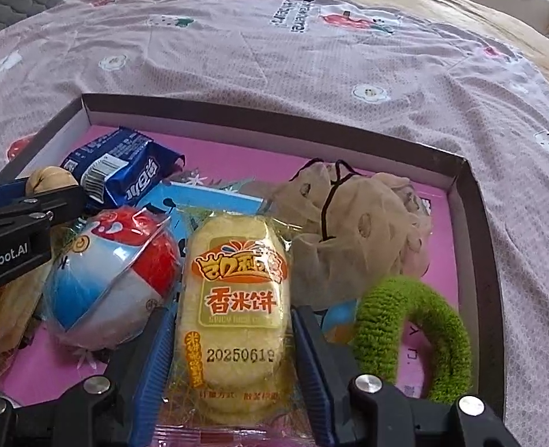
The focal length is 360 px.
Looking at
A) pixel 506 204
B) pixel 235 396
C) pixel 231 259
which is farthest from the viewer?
pixel 506 204

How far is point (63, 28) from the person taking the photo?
1.419ft

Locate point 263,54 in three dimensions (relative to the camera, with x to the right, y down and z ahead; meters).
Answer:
(-0.008, -0.180, 0.347)

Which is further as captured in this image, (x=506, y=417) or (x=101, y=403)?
(x=506, y=417)

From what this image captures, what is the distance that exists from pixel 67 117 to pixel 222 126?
12.6 cm

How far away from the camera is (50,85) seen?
310 millimetres

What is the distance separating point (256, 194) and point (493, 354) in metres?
0.163

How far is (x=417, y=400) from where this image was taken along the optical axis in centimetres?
7.3

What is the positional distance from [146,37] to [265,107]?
0.231m

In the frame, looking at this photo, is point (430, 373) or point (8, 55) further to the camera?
point (8, 55)

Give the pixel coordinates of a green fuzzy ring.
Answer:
(416,330)

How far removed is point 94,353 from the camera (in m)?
0.147

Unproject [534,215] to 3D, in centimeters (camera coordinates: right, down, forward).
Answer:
(21.0, -0.6, 22.7)

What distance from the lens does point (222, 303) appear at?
0.112 m

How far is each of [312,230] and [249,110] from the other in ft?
0.383

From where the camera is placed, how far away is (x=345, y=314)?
14.4 cm

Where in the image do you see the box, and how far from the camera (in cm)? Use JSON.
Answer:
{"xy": [268, 129], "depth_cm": 24.2}

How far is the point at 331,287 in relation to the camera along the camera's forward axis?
0.153 m

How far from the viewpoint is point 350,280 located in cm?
15.0

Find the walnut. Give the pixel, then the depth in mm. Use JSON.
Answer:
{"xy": [47, 180], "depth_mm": 169}
